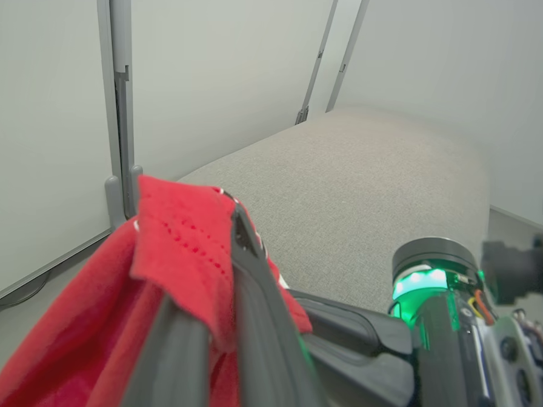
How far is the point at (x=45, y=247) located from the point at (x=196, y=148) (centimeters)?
About 51.5 centimeters.

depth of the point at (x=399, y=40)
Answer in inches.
About 50.2 inches.

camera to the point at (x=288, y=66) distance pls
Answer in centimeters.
About 124.0 centimeters.

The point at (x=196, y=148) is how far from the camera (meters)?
About 0.946 meters.

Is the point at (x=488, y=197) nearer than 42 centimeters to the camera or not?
No.

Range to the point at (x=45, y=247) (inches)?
About 23.8 inches.

